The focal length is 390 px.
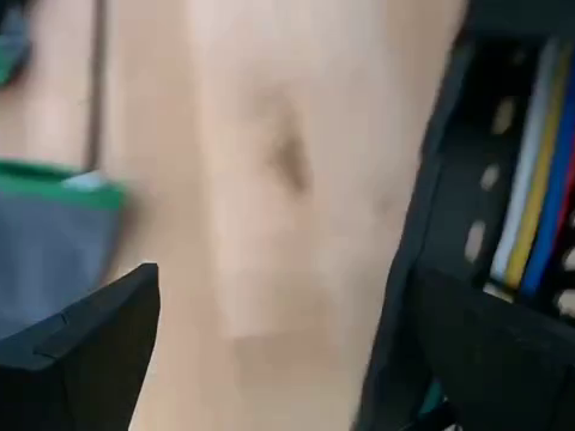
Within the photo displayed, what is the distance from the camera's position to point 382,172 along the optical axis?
161mm

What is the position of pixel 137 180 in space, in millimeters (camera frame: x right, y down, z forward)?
(-73, -17, 183)

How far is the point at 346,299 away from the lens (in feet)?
0.508

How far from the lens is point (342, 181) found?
0.536 ft

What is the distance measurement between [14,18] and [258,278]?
0.208m

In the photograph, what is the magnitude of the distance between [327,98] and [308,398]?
0.124 meters

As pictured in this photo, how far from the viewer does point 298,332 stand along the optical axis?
0.156 meters

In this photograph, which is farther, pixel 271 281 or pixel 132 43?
pixel 132 43

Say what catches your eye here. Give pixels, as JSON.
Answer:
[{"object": "cables", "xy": [552, 156]}]

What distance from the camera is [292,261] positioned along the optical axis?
0.161 meters

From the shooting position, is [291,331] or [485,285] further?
[291,331]

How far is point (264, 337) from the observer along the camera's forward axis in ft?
0.520

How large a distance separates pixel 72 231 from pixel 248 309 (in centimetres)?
8.3

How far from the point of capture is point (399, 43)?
16.9cm

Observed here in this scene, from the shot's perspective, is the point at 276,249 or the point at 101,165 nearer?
the point at 276,249

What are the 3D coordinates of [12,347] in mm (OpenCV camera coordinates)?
(-43, 21, 57)

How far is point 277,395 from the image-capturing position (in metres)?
0.153

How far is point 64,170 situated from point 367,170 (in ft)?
0.453
